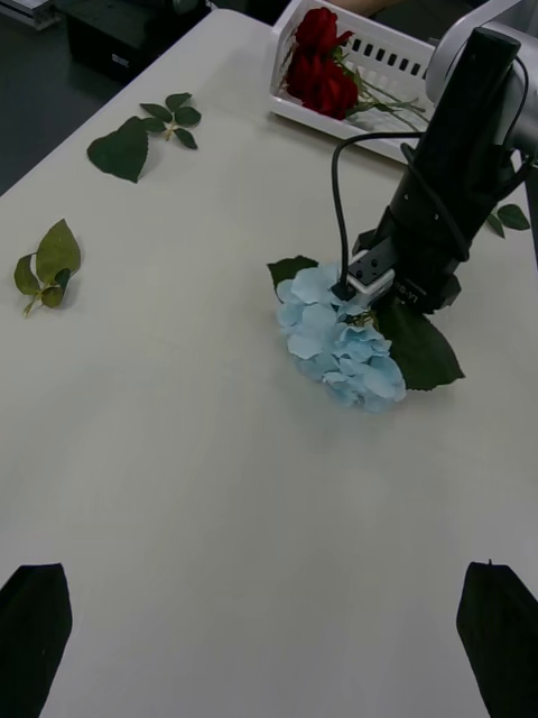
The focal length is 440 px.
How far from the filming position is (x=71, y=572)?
330 mm

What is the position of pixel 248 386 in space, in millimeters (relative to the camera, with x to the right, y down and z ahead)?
(-19, 28, 456)

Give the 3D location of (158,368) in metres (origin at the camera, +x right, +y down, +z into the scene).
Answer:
(-0.108, 0.009, 0.442)

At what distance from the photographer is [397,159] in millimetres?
758

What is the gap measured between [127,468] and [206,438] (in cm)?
7.6

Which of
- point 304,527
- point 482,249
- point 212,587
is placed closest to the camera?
point 212,587

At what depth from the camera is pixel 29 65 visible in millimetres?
2028

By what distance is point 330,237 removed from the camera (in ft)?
2.039

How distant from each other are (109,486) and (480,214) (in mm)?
399

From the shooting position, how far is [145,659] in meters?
0.312

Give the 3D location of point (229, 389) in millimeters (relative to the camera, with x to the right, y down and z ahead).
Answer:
(-38, 31, 449)

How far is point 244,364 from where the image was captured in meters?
0.470

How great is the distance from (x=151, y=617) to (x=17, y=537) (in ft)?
0.392

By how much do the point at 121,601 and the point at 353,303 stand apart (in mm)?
316

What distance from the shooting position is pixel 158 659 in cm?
31.4

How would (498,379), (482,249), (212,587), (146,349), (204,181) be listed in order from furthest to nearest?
(482,249)
(204,181)
(498,379)
(146,349)
(212,587)

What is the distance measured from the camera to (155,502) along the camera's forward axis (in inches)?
14.66

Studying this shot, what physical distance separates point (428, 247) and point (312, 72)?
1.703 ft

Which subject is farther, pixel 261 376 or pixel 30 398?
pixel 261 376

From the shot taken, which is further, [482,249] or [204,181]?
[482,249]

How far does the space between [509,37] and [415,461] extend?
0.370 meters

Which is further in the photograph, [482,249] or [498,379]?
[482,249]

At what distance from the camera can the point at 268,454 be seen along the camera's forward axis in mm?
421
